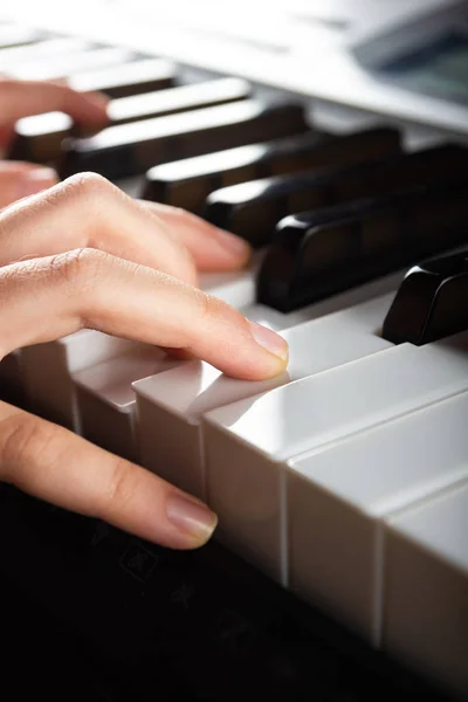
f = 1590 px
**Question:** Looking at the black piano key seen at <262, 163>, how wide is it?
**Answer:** Roughly 10mm

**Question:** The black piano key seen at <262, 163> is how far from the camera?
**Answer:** Roughly 458mm

